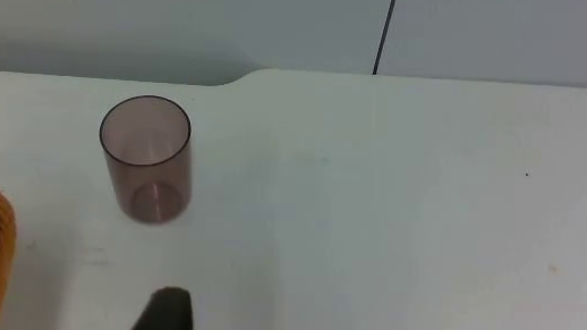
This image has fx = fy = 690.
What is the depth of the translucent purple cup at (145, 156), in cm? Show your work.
Actual size ~ 10.6 cm
Endpoints: (145, 95), (145, 221)
Size in pixels = 221 - 95 = 126 px
Depth = focal length * actual size / size in pixels = 690 * 10.6 / 126 = 58.0 cm
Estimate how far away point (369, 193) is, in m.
0.609
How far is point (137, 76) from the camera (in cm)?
73.3
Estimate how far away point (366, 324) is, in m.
0.530
